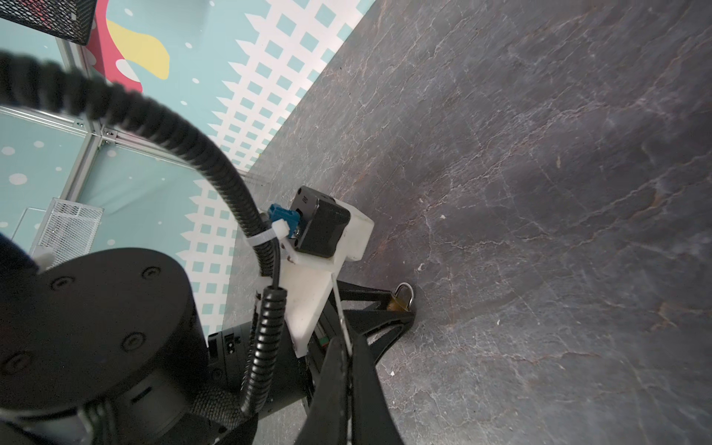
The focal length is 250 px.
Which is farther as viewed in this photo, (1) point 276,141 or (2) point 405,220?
(1) point 276,141

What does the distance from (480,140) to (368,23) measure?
0.311m

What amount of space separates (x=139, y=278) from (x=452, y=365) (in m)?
0.203

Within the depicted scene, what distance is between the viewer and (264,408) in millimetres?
151

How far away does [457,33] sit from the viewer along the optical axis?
25.0cm

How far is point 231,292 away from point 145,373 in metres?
0.720

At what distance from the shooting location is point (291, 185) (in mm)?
520

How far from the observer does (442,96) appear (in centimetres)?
24.8

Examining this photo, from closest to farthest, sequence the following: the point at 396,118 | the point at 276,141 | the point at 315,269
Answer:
the point at 315,269
the point at 396,118
the point at 276,141

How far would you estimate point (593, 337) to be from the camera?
13.3cm

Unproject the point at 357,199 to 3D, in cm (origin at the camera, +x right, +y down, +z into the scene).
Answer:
(1.0, -1.6, 32.6)

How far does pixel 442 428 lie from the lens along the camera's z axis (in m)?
0.184

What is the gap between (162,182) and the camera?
0.817 meters

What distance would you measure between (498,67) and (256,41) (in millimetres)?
484

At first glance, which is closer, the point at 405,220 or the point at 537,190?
the point at 537,190

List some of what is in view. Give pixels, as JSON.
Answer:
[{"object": "thin silver key", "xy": [340, 312]}]

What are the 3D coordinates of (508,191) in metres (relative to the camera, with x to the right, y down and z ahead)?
(0.115, -0.015, 0.182)

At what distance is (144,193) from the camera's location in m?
0.778
